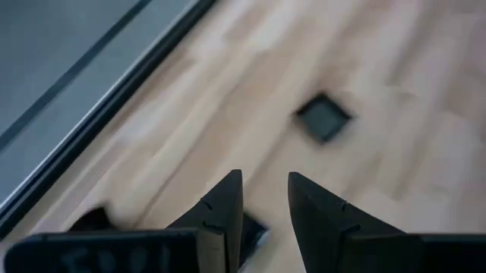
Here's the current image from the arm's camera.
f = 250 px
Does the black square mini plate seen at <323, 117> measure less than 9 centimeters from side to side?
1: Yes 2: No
1
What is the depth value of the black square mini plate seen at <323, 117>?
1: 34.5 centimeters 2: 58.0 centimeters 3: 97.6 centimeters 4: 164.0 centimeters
1
